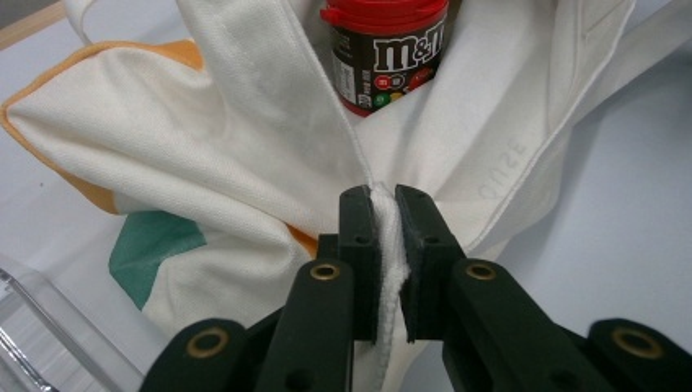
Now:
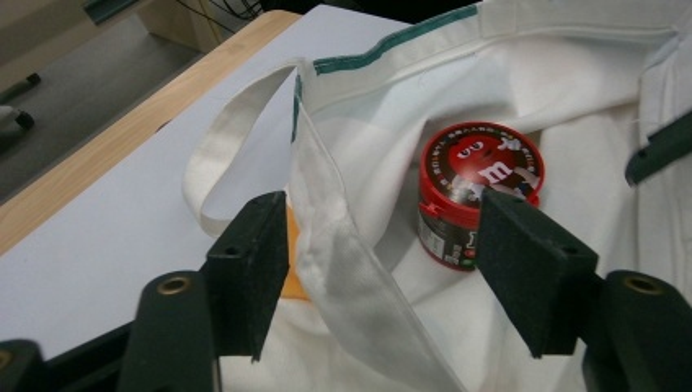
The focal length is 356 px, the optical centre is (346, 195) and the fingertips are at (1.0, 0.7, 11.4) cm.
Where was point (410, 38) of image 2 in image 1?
out of view
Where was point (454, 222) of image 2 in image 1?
[355, 29]
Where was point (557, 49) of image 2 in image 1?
out of view
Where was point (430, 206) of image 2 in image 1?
[330, 13]
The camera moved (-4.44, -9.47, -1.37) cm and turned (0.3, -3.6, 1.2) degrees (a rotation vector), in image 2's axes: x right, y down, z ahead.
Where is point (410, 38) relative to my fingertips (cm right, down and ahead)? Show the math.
In image 1: out of view, so can't triangulate
Depth by eye ≈ 26.6 cm
Right of the camera = (x - centre x) · depth / focal length = (410 - 346) · 26.6 / 356 = 4.8 cm
Down from the camera = (y - centre y) · depth / focal length = (38 - 195) · 26.6 / 356 = -11.7 cm
Offset = (right, down, depth) - fingertips = (4.8, -11.7, 26.6) - (1.0, 0.7, 11.4) = (3.8, -12.4, 15.2) cm
Between the fingers? no
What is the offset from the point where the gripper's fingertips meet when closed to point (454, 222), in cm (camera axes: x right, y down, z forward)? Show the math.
In image 1: (355, 29)
Lens distortion: small
Without the rotation = (355, 29) rotated by (-0.3, 3.6, -1.2) degrees = (374, 30)
Disparity in y = 30 - 222 = -192 px
Pixels from centre = 30 - 195 = -165 px
Depth = (focal length · move down - pixels from centre · move ahead) / disparity = (356 · (-9.47) - (-165) · (-1.37)) / (-192) = (-3371.32 - 226.05) / (-192) = -3597.37 / (-192) = 18.7 cm
Right of the camera = (x - centre x) · depth / focal length = (454 - 346) · 18.7 / 356 = 5.7 cm
Down from the camera = (y - centre y) · depth / focal length = (222 - 195) · 18.7 / 356 = 1.4 cm
Offset = (right, down, depth) - fingertips = (5.7, 1.4, 18.7) - (1.0, 0.7, 11.4) = (4.7, 0.7, 7.3) cm
Between the fingers? no
